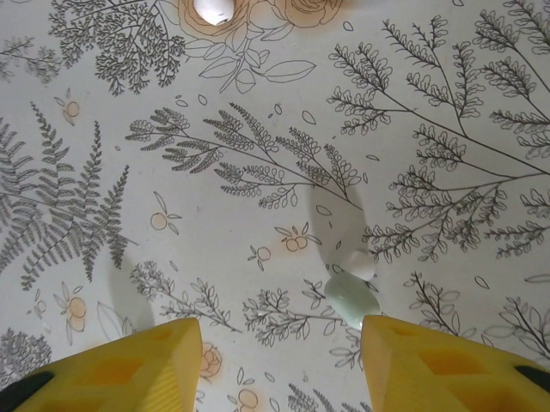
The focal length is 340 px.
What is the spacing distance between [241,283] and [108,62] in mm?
122

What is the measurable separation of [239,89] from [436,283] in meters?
0.108

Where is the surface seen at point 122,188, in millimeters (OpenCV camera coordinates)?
(-74, -8, 159)

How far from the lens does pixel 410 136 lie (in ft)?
0.400

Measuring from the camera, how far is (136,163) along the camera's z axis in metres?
0.156

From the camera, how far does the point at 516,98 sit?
0.112m

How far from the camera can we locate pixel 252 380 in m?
0.143

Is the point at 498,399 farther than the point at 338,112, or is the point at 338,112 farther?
the point at 338,112

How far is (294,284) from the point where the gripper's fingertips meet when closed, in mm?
44

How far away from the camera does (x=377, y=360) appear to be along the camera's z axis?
0.081 m

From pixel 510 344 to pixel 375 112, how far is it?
0.310ft

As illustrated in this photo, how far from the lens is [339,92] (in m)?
0.129

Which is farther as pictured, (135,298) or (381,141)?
(135,298)

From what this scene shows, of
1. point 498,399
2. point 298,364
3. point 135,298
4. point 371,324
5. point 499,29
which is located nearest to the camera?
point 498,399

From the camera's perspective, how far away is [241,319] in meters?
0.144

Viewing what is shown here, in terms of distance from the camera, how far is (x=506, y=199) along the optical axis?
0.114 m

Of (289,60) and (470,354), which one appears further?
(289,60)

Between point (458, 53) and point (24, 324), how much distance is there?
0.793ft

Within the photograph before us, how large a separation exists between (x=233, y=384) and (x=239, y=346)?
0.058 feet

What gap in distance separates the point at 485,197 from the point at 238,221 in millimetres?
93

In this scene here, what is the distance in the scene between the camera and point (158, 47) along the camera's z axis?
15.0 centimetres

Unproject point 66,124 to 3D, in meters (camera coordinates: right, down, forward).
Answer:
(-0.106, -0.041, 0.167)

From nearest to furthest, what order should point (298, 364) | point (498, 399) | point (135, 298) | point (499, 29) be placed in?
point (498, 399)
point (499, 29)
point (298, 364)
point (135, 298)

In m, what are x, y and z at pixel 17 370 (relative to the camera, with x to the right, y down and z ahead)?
(-0.143, 0.091, 0.183)

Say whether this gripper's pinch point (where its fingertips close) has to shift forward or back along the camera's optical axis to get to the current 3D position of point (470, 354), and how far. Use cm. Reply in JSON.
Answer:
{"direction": "back", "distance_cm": 2.5}

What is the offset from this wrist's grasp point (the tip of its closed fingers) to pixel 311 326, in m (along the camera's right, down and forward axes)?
(0.013, 0.013, 0.042)

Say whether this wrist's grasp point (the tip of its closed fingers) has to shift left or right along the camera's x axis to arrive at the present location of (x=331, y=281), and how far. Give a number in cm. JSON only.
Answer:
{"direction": "right", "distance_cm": 2.0}
